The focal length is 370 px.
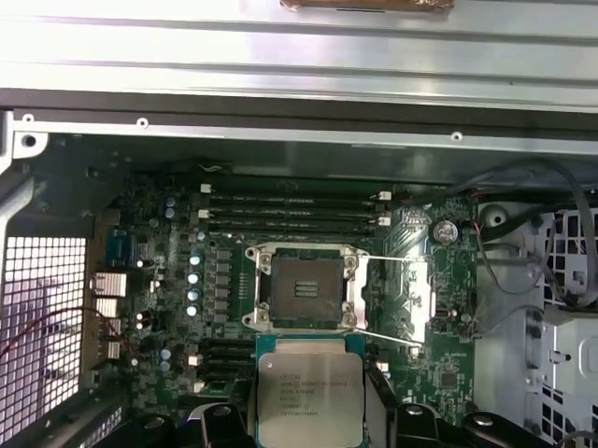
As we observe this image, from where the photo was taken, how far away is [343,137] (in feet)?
0.53

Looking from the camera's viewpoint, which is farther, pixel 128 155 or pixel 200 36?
pixel 200 36

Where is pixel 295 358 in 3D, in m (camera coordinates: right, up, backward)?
(-0.001, -0.051, -0.145)

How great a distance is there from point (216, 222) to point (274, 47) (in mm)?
169

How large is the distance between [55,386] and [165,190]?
0.521 ft

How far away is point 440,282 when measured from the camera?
1.014ft

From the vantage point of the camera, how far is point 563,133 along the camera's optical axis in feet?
0.54

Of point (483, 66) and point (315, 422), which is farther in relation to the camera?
point (483, 66)

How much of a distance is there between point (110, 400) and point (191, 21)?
0.33 meters

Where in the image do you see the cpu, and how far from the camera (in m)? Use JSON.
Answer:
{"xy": [309, 397], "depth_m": 0.144}

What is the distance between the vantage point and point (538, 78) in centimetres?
33.8

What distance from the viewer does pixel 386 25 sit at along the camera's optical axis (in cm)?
33.5

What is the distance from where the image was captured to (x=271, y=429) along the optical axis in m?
0.14

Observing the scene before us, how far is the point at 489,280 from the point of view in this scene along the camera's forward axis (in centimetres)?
32.2

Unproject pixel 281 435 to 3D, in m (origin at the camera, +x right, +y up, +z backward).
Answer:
(-0.007, -0.081, -0.143)

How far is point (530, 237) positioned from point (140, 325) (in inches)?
13.46

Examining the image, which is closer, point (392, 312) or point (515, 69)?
point (392, 312)

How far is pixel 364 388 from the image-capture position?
145 millimetres
